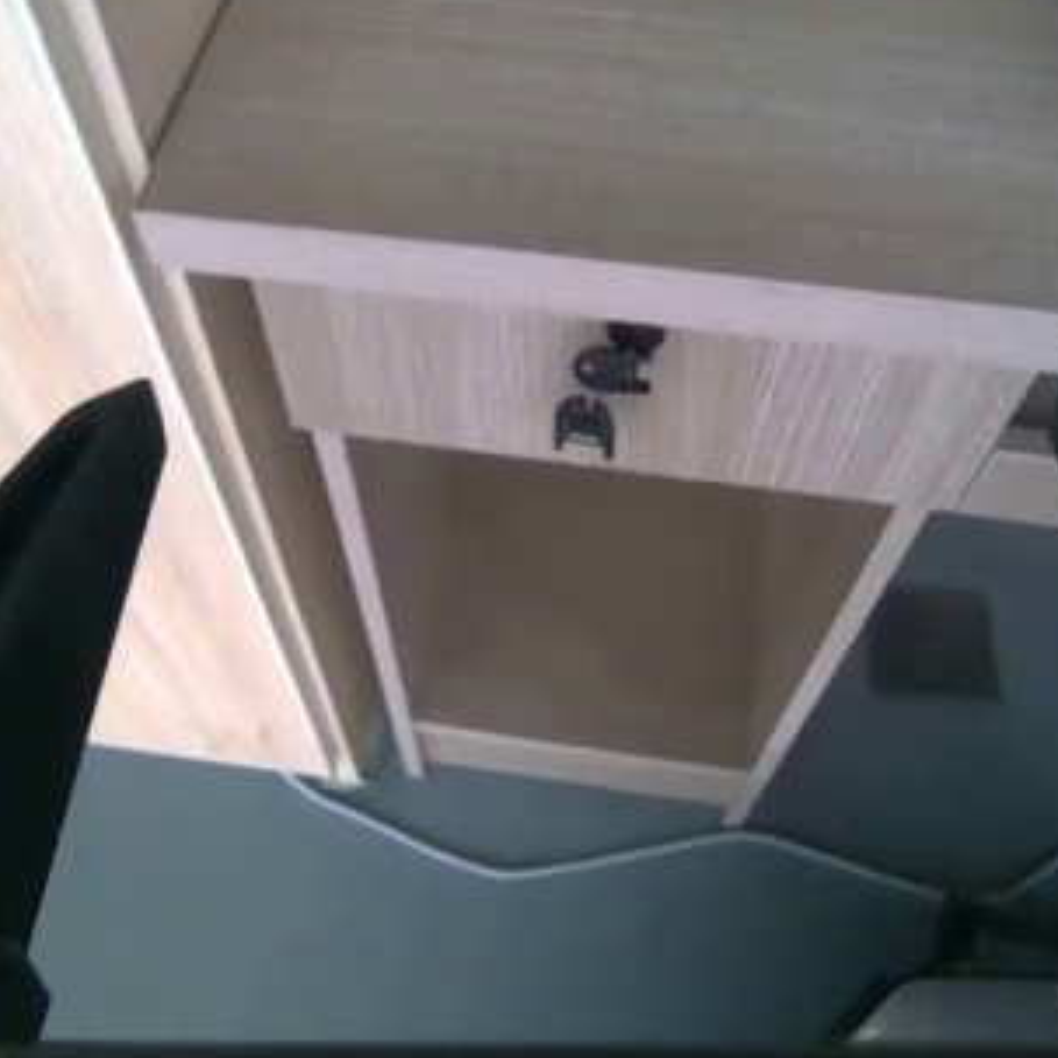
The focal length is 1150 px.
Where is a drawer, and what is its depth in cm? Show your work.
Location: (787, 417)
Edge pixels: (273, 348), (993, 441)
Size in the image = √((993 - 273)² + (441 - 348)²) = 726 px
Actual size ≈ 26.9 cm
Distance = focal length · actual size / size in the image = 1150 · 26.9 / 726 = 42.6 cm
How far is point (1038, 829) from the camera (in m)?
0.899
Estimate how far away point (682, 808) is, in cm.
90.8
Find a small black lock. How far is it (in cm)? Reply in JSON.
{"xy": [584, 420], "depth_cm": 40.9}
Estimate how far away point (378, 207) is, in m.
0.361
